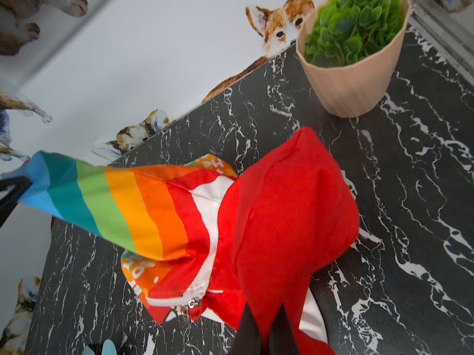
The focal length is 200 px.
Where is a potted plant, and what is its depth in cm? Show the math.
Location: (351, 33)
Endpoints: (298, 37), (396, 62)
Size in the image = sqrt((396 - 298)^2 + (62 - 37)^2) = 101 px
Physical size: about 13.8 cm
Distance = focal length * physical size / size in the image = 200 * 13.8 / 101 = 27.3 cm
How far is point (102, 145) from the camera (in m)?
0.668
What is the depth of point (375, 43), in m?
0.257
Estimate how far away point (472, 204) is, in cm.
24.4
